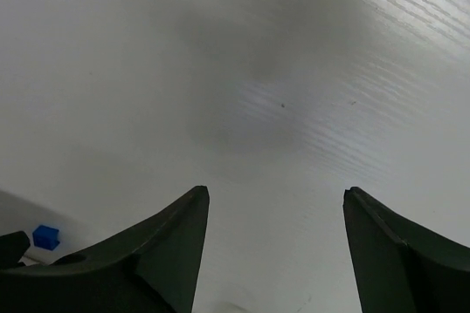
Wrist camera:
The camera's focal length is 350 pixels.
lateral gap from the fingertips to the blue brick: Left by 7.4 inches.
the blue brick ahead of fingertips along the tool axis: 1.7 inches.
